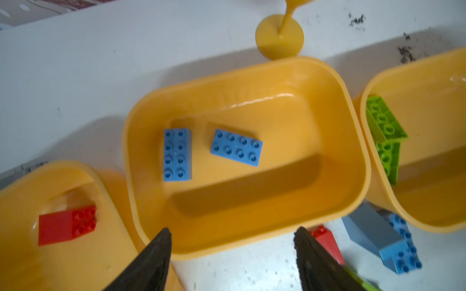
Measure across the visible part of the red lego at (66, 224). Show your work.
Physical span ≈ 3.2 cm
Edges: (64, 211), (69, 240)
Span in the image = √((69 − 64)² + (240 − 211)²) = 29 px
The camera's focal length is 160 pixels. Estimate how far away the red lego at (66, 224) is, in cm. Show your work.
Distance = focal length × physical span / span in the image = 160 × 3.2 / 29 = 17.7 cm
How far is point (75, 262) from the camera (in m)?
0.211
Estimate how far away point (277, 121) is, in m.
0.236
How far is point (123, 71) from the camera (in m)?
0.249
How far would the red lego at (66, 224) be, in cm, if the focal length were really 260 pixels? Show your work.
Distance = focal length × physical span / span in the image = 260 × 3.2 / 29 = 28.7 cm
